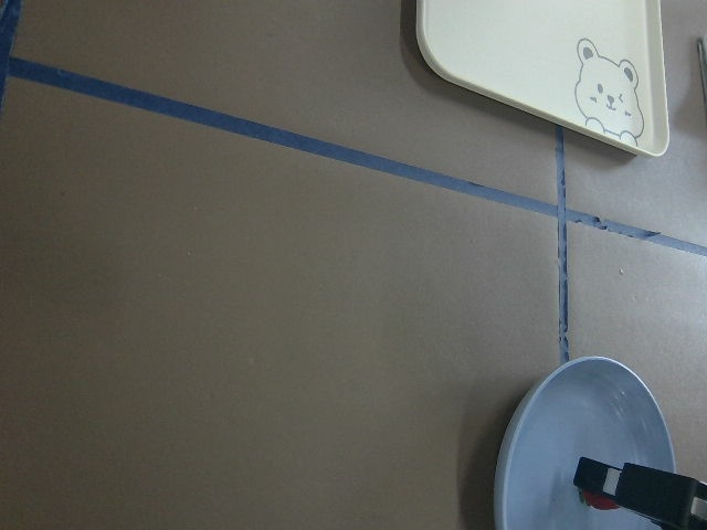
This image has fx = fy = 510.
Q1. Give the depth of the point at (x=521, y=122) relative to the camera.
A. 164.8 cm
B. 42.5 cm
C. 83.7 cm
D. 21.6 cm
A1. B. 42.5 cm

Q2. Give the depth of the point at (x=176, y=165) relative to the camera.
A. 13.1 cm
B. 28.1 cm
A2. B. 28.1 cm

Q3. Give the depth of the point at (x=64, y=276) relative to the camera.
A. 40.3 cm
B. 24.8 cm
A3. B. 24.8 cm

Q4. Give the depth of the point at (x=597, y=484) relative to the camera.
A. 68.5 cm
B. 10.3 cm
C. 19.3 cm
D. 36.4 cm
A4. D. 36.4 cm

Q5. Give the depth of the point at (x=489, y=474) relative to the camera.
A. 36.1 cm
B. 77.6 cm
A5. A. 36.1 cm

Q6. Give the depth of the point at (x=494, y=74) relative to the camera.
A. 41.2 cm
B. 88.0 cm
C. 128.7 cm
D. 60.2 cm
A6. A. 41.2 cm

